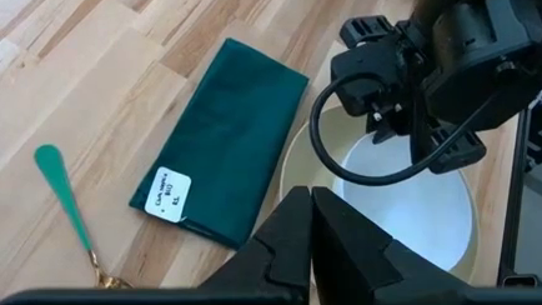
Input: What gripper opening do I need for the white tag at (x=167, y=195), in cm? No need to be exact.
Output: Around 3 cm.
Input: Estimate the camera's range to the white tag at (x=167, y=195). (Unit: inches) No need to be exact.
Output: Around 15 in.
